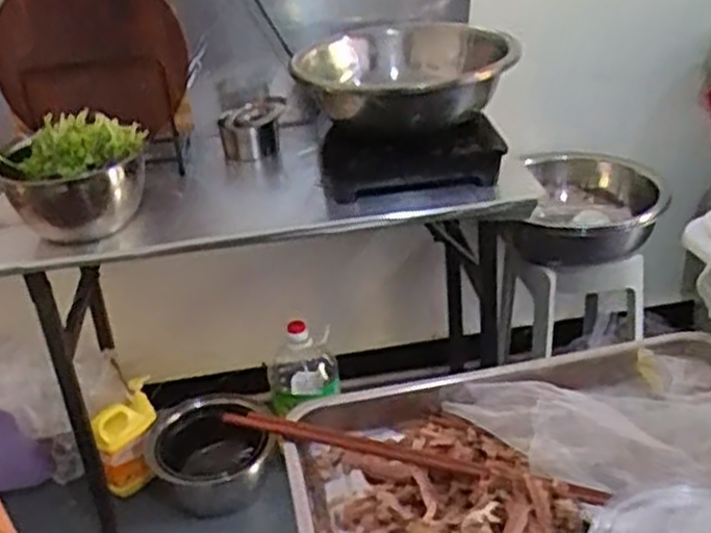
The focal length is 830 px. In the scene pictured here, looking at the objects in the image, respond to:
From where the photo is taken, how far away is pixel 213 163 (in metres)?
1.738

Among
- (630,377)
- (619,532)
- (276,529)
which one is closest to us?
(619,532)

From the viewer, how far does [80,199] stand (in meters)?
1.387

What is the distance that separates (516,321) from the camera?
6.561ft

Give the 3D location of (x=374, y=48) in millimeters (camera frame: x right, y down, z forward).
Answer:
(38, -443, 1693)

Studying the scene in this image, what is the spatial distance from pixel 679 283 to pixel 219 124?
50.97 inches

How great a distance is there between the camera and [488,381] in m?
0.789

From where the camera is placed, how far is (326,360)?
1874 mm

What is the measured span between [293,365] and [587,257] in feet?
2.333

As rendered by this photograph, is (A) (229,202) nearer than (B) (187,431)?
Yes

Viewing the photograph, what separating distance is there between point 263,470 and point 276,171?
25.80 inches

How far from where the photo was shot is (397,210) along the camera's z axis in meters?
1.424

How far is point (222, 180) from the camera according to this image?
1.731m

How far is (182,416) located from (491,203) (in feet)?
2.882

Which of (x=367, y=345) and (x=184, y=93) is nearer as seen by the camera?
(x=184, y=93)

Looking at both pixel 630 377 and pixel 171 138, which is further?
pixel 171 138

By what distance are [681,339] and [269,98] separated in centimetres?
119.5

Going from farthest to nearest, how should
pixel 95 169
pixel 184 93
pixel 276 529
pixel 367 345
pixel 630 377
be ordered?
pixel 367 345 → pixel 276 529 → pixel 184 93 → pixel 95 169 → pixel 630 377

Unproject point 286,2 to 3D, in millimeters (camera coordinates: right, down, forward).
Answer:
(-144, -554, 1746)

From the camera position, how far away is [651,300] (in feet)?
7.691

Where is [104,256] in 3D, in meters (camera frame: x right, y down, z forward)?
(-0.435, -0.017, 1.435)

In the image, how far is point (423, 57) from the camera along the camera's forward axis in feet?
5.672

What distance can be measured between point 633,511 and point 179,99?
121.2 cm
